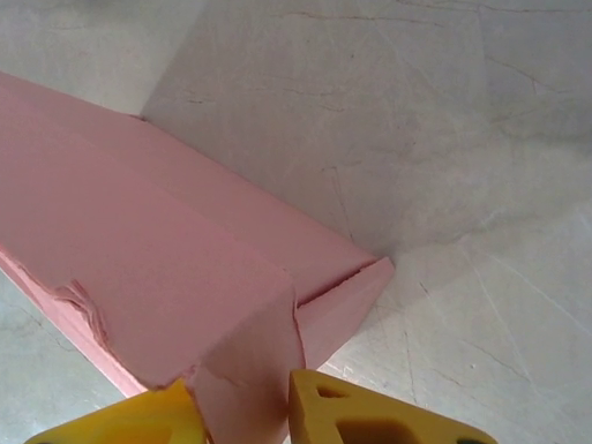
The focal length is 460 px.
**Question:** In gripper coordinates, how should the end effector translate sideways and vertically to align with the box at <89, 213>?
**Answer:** Left: 0.033 m / up: 0.034 m.

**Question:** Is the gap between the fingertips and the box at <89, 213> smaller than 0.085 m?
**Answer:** Yes.

